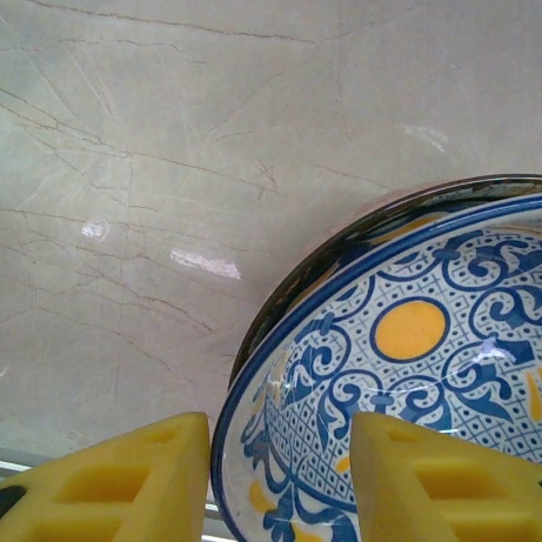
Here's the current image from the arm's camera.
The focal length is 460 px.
For the fingers to line up with the blue-white bowl at [460, 354], the hand should shift 5.7 cm right.
The blue-white bowl at [460, 354] lies at roughly 14.5 cm from the camera.
